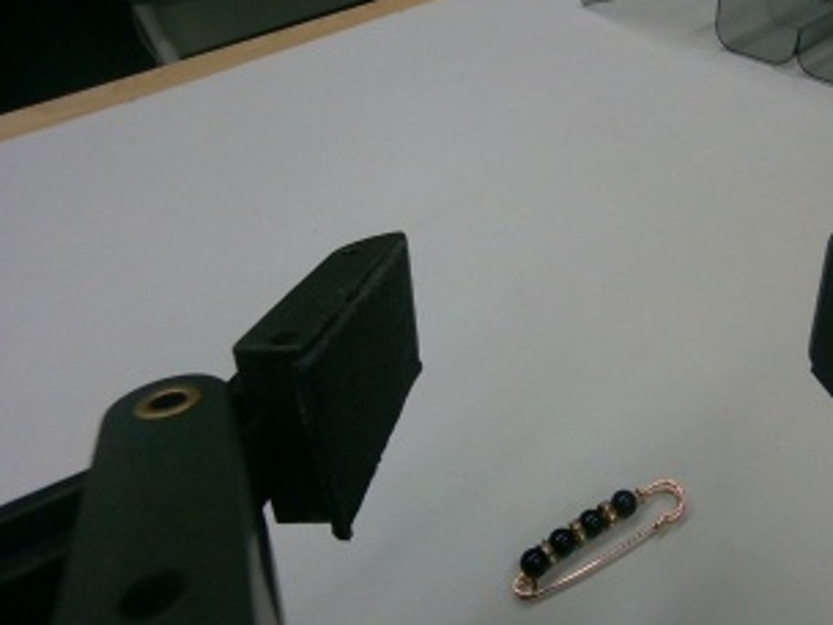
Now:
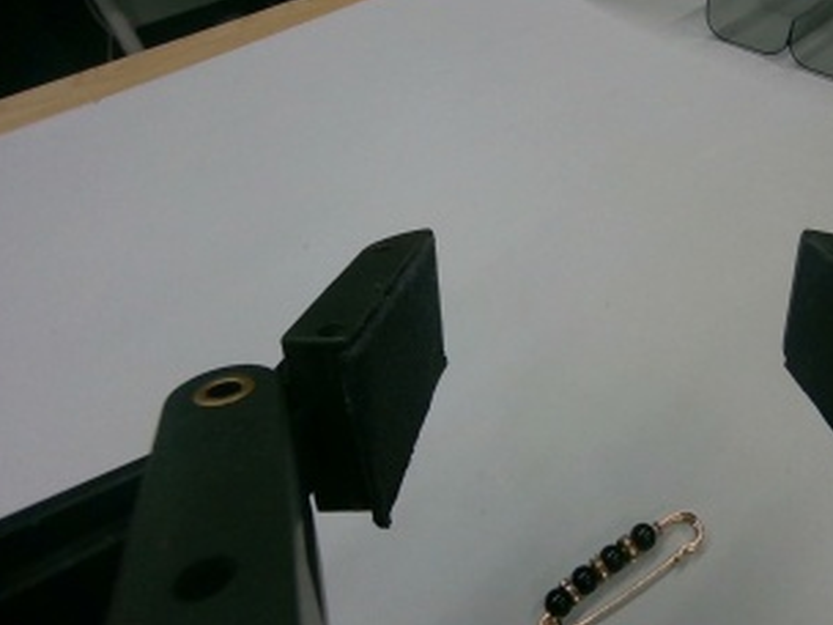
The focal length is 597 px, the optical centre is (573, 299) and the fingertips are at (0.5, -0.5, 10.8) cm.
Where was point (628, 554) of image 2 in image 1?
[608, 519]
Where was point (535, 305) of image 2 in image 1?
[528, 295]
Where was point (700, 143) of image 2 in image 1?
[704, 145]
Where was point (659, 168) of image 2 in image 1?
[662, 167]
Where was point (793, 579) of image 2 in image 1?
[775, 551]
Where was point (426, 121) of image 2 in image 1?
[435, 124]
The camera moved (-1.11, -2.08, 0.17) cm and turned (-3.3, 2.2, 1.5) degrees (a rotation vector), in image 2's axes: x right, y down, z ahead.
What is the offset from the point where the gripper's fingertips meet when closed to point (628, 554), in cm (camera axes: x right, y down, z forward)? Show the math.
Match in image 1: (608, 519)
Lens distortion: small
Corrected for the turn = (608, 519) rotated by (3.3, -2.2, -1.5) degrees = (590, 480)
Parallax in y = 480 - 554 = -74 px
Pixels from centre = 480 - 299 = 181 px
Depth = (focal length * move down - pixels from centre * move ahead) / parallax = (597 * (-2.08) - 181 * 0.17) / (-74) = (-1241.76 - 30.77) / (-74) = -1272.53 / (-74) = 17.2 cm
Right of the camera = (x - centre x) * depth / focal length = (628 - 573) * 17.2 / 597 = 1.6 cm
Down from the camera = (y - centre y) * depth / focal length = (554 - 299) * 17.2 / 597 = 7.3 cm
Offset = (right, down, depth) - fingertips = (1.6, 7.3, 17.2) - (0.5, -0.5, 10.8) = (1.1, 7.8, 6.4) cm
Between the fingers? no
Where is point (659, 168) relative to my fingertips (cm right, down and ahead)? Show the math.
Match in image 1: (662, 167)
Lens distortion: small
Corrected for the turn = (662, 167) rotated by (3.3, -2.2, -1.5) degrees = (636, 129)
Parallax in y = 129 - 168 = -39 px
Pixels from centre = 129 - 299 = -170 px
Depth = (focal length * move down - pixels from centre * move ahead) / parallax = (597 * (-2.08) - (-170) * 0.17) / (-39) = (-1241.76 - (-28.9)) / (-39) = -1212.86 / (-39) = 31.1 cm
Right of the camera = (x - centre x) * depth / focal length = (659 - 573) * 31.1 / 597 = 4.5 cm
Down from the camera = (y - centre y) * depth / focal length = (168 - 299) * 31.1 / 597 = -6.8 cm
Offset = (right, down, depth) - fingertips = (4.5, -6.8, 31.1) - (0.5, -0.5, 10.8) = (4.0, -6.3, 20.3) cm
Between the fingers? no
